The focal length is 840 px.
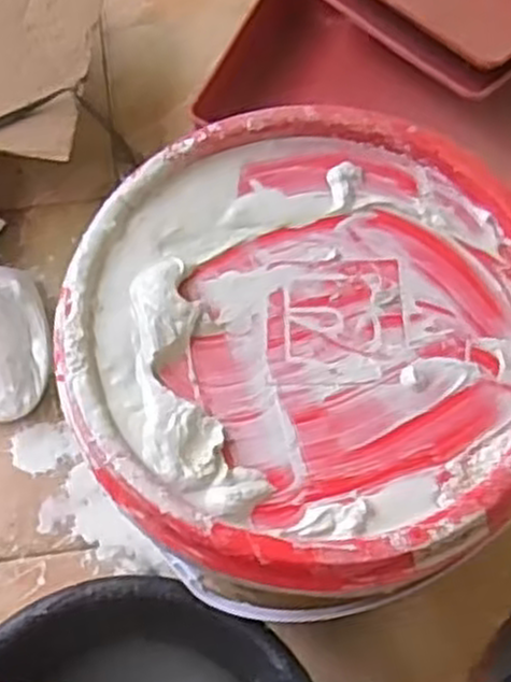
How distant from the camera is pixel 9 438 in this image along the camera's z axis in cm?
85.8

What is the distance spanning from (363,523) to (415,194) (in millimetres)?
222

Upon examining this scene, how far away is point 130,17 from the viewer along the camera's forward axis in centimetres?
111.5

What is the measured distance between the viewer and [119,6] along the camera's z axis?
44.01 inches

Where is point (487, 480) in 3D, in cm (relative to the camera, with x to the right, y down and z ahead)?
(12.6, 7.6, 46.9)

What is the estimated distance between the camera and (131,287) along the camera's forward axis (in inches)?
20.58

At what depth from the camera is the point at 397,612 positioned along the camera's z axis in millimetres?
783

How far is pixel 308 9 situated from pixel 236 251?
1.881 feet

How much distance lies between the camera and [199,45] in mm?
1078

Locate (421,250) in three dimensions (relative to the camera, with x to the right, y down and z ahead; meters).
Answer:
(0.105, -0.058, 0.545)

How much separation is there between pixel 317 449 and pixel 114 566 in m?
0.39

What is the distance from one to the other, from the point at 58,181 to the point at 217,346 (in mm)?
531

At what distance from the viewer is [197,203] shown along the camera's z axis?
1.826 ft

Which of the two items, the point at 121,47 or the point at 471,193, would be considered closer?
the point at 471,193

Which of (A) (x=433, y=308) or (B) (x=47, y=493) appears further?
(B) (x=47, y=493)

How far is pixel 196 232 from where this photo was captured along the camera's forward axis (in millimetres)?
551

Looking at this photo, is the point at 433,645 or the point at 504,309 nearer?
the point at 504,309

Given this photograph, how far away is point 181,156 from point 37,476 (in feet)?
1.39

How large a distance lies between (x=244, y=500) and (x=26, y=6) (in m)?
0.67

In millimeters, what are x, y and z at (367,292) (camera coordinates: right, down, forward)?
(69, -31, 534)

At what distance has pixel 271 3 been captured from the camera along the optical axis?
100.8 centimetres

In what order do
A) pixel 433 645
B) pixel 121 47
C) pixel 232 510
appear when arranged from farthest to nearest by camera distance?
pixel 121 47 → pixel 433 645 → pixel 232 510

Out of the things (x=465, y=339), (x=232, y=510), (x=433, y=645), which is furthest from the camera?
(x=433, y=645)
